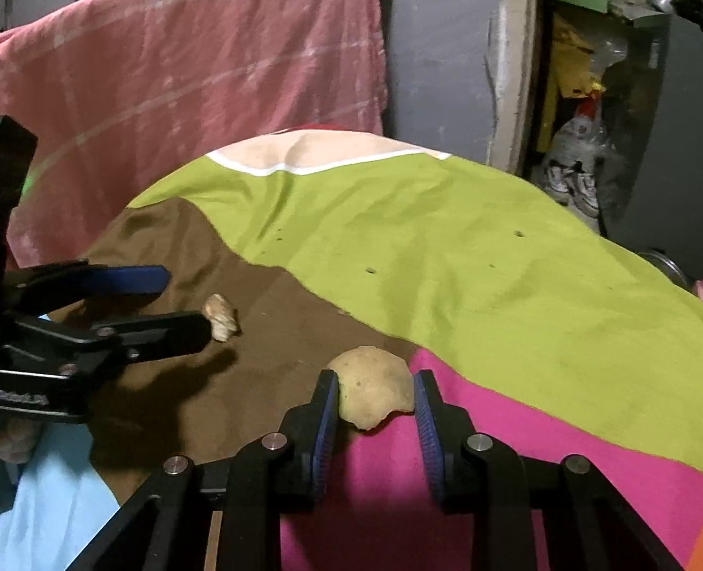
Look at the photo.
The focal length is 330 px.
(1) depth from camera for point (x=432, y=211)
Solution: 21.6 centimeters
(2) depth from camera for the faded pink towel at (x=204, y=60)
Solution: 26.2 centimeters
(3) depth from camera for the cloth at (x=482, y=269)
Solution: 17.2 centimeters
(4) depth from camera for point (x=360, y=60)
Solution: 44.0 centimeters
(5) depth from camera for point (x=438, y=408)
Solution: 8.9 centimeters
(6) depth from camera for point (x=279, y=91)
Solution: 35.8 centimeters
